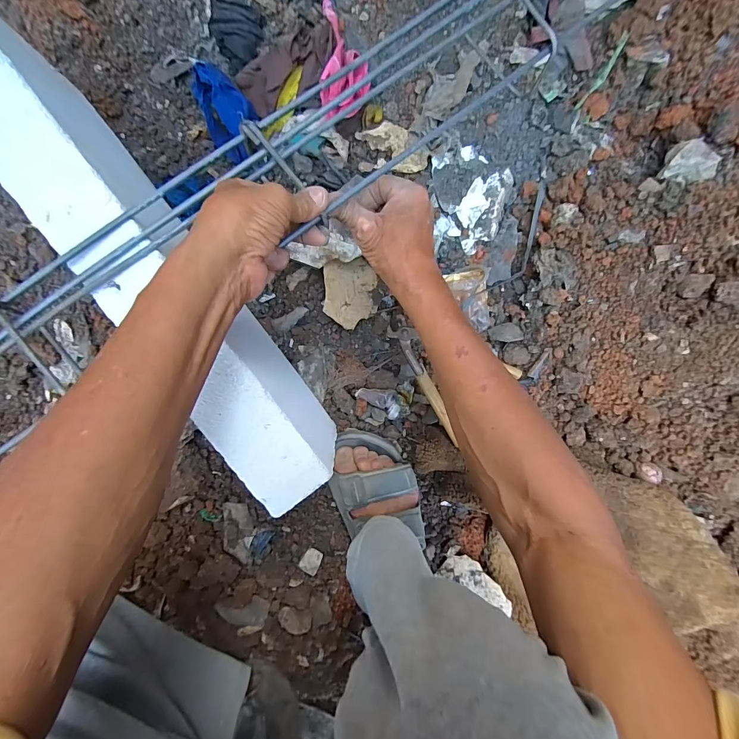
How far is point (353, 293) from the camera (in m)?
0.545
